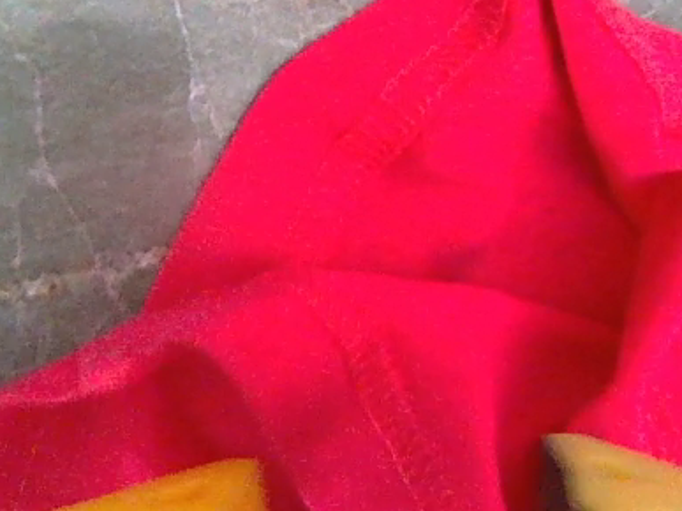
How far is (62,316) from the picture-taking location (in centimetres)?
10.7

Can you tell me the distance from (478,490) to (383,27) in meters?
0.073

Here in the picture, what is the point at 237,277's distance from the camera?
0.356 ft

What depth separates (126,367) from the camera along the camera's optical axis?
0.099 m

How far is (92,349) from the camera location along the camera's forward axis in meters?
0.101

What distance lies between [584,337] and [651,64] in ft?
0.159

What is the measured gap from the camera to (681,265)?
108mm

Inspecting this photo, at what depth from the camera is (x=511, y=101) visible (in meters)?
0.110

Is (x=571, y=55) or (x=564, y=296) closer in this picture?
(x=571, y=55)

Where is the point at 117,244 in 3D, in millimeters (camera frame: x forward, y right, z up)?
(107, -34, 2)

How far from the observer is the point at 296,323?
10.1cm

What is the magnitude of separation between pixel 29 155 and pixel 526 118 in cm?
7.7

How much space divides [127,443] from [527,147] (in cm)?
7.8

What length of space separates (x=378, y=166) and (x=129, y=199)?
3.8 cm

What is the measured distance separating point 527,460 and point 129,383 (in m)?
0.063

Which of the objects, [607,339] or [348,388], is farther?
[607,339]

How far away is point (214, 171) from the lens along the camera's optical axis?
10.9cm

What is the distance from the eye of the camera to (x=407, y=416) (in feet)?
0.341

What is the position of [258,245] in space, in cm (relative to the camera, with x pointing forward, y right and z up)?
(10.9, -1.3, 0.2)

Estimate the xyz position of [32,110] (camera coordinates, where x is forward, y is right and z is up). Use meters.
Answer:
(0.100, -0.043, 0.021)

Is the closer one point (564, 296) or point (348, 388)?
point (348, 388)
